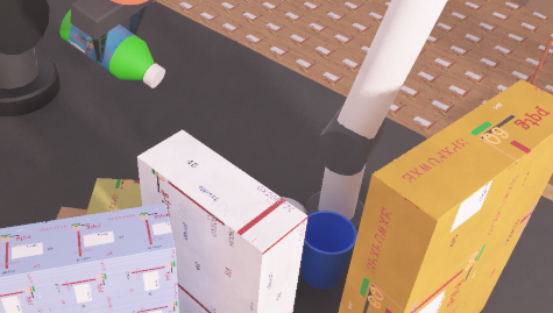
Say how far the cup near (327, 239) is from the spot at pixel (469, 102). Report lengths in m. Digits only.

2.061

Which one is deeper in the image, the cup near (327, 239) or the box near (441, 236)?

cup

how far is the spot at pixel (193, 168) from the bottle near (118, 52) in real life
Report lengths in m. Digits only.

0.276

